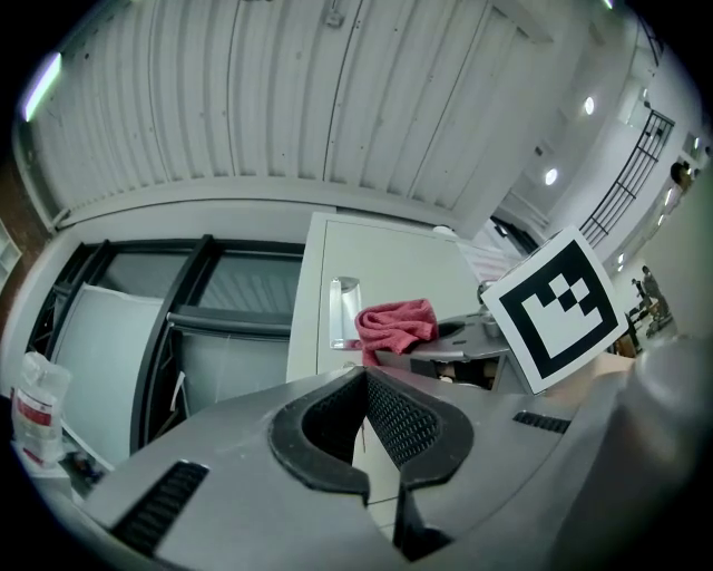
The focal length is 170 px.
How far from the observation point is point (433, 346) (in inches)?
4.85

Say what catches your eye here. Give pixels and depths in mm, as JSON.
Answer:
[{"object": "cloth", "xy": [396, 325], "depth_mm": 141}, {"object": "handle", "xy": [343, 312], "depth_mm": 213}]

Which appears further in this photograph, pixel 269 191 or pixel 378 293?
pixel 269 191

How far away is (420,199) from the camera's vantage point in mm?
1374

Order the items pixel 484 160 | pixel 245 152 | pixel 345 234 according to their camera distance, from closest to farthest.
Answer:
1. pixel 345 234
2. pixel 245 152
3. pixel 484 160

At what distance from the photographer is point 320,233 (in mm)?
297

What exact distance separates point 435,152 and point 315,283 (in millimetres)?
1452

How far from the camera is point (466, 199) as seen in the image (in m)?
1.28

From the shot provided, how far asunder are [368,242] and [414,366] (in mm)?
238

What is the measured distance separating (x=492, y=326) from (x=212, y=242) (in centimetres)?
171.0

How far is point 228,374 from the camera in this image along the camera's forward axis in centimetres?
68.4

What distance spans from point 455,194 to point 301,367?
1756mm

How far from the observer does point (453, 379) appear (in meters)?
0.11

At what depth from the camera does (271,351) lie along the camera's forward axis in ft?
2.65

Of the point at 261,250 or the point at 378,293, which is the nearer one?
the point at 378,293

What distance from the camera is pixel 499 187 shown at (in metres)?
1.01

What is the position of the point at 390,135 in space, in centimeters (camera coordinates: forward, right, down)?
(95.7, 21.6, -106.3)

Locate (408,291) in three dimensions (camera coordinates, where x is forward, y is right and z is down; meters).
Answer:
(0.259, 0.076, 0.011)
